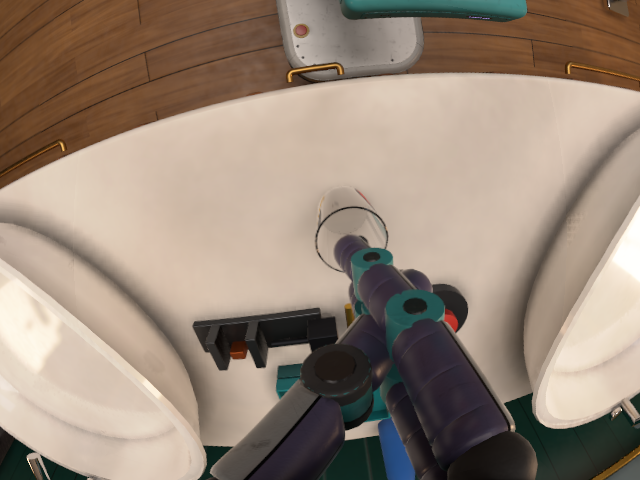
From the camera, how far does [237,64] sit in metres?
1.021

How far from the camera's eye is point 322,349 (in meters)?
0.076

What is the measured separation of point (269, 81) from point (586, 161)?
3.398 ft

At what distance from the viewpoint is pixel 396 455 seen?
1.633ft

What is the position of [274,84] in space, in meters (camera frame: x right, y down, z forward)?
(-0.169, -0.578, 1.062)

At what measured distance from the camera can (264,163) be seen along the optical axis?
1.169 feet

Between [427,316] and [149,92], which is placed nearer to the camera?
[427,316]

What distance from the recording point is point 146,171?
1.154 feet

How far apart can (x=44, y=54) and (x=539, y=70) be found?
2286 millimetres

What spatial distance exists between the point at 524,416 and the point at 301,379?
4.345 ft

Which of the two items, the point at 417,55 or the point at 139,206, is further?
the point at 417,55

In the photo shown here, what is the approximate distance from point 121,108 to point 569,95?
1.438 m

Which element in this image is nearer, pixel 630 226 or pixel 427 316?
pixel 427 316

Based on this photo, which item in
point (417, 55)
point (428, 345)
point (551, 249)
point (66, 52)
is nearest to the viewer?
point (428, 345)

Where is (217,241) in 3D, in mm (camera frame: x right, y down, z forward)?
(-134, 2, 397)

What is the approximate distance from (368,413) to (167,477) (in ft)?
2.419

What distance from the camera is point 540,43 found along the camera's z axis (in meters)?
0.964

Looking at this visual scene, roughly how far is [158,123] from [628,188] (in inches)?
24.11

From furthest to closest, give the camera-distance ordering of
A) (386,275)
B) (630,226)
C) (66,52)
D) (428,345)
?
(66,52), (630,226), (386,275), (428,345)

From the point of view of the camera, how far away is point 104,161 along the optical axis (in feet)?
1.119

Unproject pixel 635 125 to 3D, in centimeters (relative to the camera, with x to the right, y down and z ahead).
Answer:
(55.8, -20.3, 32.6)

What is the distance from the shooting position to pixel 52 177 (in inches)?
13.47

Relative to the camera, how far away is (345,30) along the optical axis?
0.782 m
